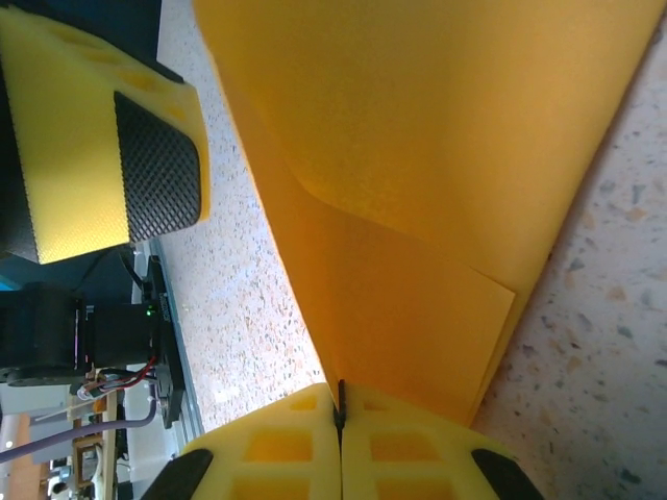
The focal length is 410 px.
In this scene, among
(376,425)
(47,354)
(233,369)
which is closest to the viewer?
(376,425)

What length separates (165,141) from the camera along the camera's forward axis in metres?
0.072

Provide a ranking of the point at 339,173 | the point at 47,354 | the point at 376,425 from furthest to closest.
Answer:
the point at 47,354
the point at 339,173
the point at 376,425

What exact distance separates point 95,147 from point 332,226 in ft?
0.166

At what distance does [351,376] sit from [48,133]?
8.2 centimetres

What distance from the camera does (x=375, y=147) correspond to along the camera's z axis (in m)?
0.088

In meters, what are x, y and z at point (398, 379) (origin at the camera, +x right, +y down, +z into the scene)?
(0.014, 0.027, 0.089)

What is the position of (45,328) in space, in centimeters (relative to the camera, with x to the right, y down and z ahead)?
(-24.9, 6.4, 34.7)

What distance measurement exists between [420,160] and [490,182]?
15 mm

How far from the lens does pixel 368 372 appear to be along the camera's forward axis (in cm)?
9.1

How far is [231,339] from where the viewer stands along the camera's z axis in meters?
0.238

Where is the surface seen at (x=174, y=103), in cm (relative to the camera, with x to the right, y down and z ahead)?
(-3.2, -3.0, 8.0)

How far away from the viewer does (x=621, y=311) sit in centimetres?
6.4

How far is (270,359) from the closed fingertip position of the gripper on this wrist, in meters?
0.100

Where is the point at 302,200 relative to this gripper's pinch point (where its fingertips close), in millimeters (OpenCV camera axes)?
(-9, -47, 0)

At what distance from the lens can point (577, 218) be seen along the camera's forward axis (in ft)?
0.229

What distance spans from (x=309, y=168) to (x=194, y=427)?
296 millimetres

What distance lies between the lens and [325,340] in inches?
3.53

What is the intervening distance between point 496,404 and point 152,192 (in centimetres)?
8.1

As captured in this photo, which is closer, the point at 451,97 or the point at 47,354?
the point at 451,97

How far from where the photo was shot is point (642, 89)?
0.202 ft

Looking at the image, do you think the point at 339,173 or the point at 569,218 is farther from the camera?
the point at 339,173

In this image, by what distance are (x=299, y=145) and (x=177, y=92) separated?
28 millimetres

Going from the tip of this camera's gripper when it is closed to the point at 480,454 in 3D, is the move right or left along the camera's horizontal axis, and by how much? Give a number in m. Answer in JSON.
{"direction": "right", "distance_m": 0.020}

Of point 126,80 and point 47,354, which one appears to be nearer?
point 126,80

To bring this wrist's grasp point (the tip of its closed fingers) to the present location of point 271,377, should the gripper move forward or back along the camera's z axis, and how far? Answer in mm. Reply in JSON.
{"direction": "forward", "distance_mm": 93}

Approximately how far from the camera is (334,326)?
0.297 ft
